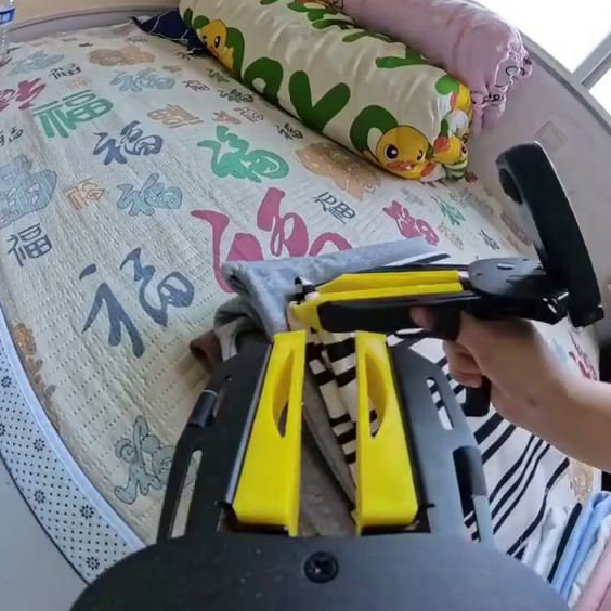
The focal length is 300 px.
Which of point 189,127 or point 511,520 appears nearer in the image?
point 511,520

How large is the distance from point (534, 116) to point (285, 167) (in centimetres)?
97.6

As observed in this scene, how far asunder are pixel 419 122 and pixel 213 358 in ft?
1.859

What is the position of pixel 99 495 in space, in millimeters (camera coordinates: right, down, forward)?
(-153, 132, 164)

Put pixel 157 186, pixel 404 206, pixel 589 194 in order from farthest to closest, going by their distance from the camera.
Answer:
pixel 589 194 > pixel 404 206 > pixel 157 186

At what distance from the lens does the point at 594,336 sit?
2.605 ft

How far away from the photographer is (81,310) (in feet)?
0.774

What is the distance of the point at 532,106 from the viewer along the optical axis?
0.747 m

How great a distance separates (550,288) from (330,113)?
0.589 metres

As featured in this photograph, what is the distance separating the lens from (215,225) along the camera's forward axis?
1.146 ft

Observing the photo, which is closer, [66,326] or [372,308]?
[372,308]

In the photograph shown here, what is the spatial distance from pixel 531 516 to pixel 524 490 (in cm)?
5.3

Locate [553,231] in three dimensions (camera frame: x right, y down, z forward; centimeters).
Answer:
(14.0, -4.6, 13.6)

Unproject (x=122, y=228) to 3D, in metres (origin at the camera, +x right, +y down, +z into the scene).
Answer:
(-0.203, -0.088, 0.301)

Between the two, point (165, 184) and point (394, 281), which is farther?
point (165, 184)

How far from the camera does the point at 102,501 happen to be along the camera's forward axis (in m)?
0.163

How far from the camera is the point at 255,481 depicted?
65 millimetres

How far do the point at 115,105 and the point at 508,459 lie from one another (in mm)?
783

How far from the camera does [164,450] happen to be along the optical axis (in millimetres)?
201

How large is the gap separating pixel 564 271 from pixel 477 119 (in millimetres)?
902

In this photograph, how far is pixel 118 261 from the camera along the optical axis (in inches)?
10.92

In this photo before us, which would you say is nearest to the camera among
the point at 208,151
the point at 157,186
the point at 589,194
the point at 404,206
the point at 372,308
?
the point at 372,308

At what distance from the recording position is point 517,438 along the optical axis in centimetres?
25.9
